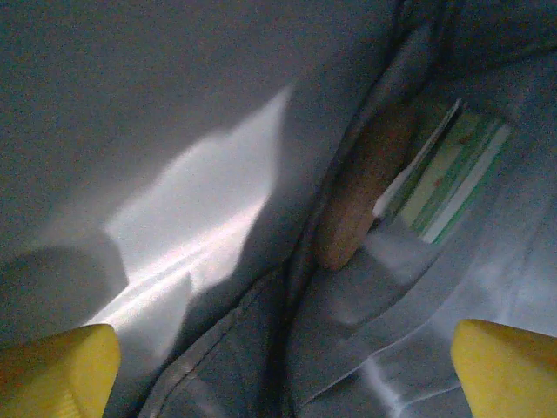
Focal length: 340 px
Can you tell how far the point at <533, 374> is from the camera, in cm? Around 6.5cm
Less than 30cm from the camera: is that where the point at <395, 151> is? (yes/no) Yes
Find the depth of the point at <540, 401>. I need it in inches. Around 2.5in
